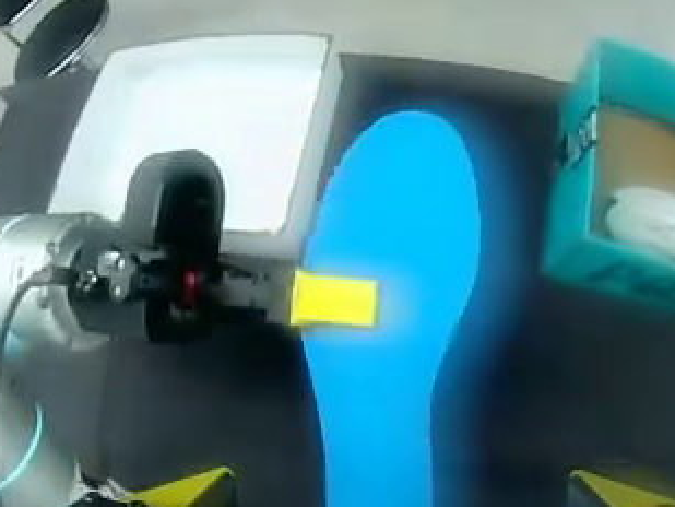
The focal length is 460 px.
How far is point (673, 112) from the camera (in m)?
0.550
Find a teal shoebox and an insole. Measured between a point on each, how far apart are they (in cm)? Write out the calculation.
Teal shoebox: pixel (643, 121), depth ≈ 59.5 cm
Insole: pixel (400, 208), depth ≈ 23.0 cm
Offset in the image plane ≈ 43.2 cm
Depth offset = 59.5 - 23.0 = 36.5 cm
Total distance = sqrt(offset in the image plane^2 + depth offset^2) = sqrt(43.2^2 + 36.5^2) = 56.6 cm
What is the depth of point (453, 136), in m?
0.230
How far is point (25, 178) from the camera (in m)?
0.614
